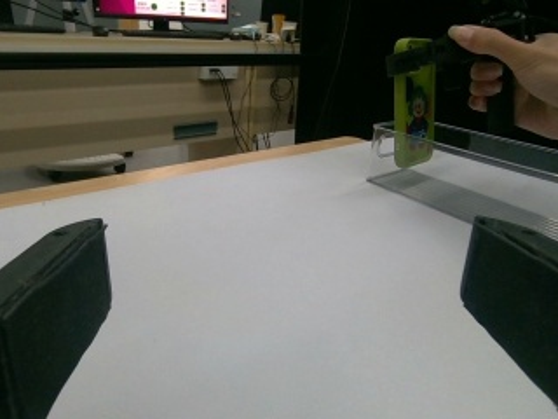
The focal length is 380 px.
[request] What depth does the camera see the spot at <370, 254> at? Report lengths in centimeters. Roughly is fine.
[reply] Around 34 centimeters.
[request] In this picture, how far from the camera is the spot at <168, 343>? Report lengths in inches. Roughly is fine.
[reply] Close to 9 inches.
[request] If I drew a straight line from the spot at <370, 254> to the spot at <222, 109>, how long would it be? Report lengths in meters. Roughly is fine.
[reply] 1.45 meters
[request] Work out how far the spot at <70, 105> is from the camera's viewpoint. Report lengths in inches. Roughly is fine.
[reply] The camera is 50 inches from the spot at <70, 105>.
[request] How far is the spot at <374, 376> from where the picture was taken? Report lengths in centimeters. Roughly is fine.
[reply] I'd say 22 centimeters.
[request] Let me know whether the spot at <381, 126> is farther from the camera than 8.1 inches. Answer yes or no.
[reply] yes
